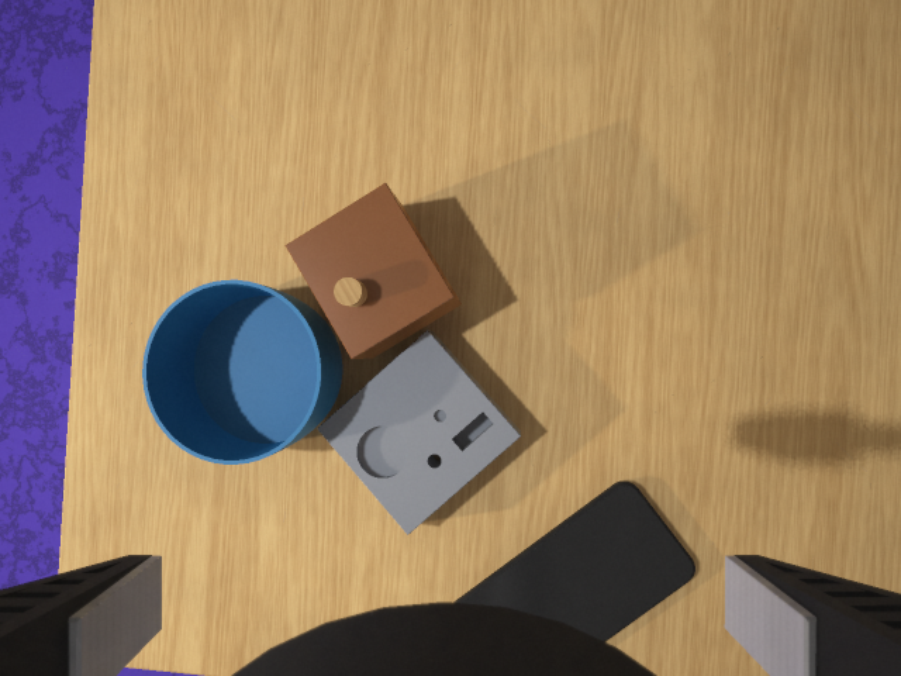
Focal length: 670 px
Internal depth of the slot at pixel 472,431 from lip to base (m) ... 0.015 m
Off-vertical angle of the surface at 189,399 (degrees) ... 5°
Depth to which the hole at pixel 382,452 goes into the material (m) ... 0.006 m
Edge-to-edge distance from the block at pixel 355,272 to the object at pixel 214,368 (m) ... 0.011 m
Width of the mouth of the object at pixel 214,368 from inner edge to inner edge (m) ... 0.100 m
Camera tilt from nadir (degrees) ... 5°
